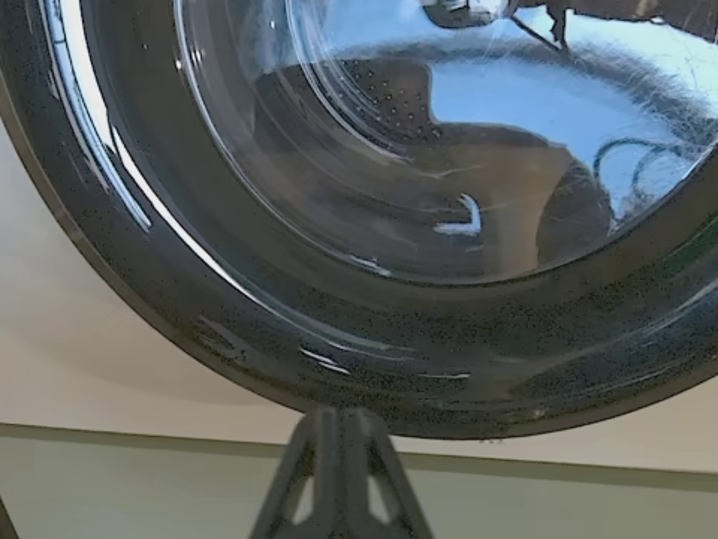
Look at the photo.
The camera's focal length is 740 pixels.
Q1. What's the range from the camera to the spot at pixel (x=515, y=394) in cm? Just the number.
A1. 44.2

Q2. What distance is the spot at pixel (x=664, y=339) from the camera at in cm? Just the number.
A2. 42.1

Q3. Any idea how far the spot at pixel (x=664, y=339) is from the spot at pixel (x=573, y=425) in cm? Just the number.
A3. 7.5

Q4. How much is the distance from the spot at pixel (x=298, y=11) to the spot at pixel (x=428, y=42) in cm? Just the number.
A4. 7.3

Q5. Please report the distance between the lens and the spot at pixel (x=428, y=42). Report lengths in cm. Just the number.
A5. 40.4

Q6. How much farther into the scene does the spot at pixel (x=575, y=518) lie than the spot at pixel (x=573, y=425) in cm? Just the number.
A6. 8.2

Q7. distance from camera to the spot at pixel (x=298, y=11) in cm? Just the number.
A7. 40.6

Q8. Distance of the spot at pixel (x=337, y=125) from the lens in cm? Just the number.
A8. 42.8

